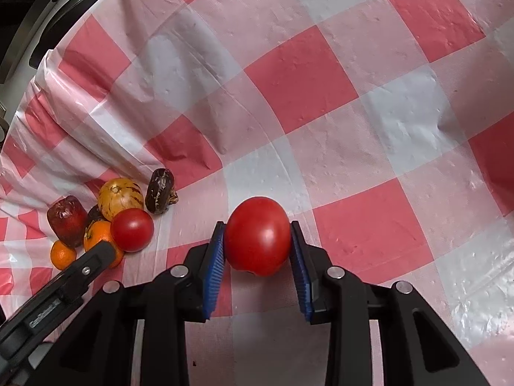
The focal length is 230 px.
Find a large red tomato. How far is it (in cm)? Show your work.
Position in the image: (258, 228)
Edges: (224, 236), (290, 236)
Apparent size = 290 − 224 = 66 px
Actual size ≈ 3.2 cm
Distance from the camera = focal length × actual size / apparent size = 230 × 3.2 / 66 = 11.2 cm
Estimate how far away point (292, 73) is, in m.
0.137
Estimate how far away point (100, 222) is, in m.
0.169
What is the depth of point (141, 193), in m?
0.195
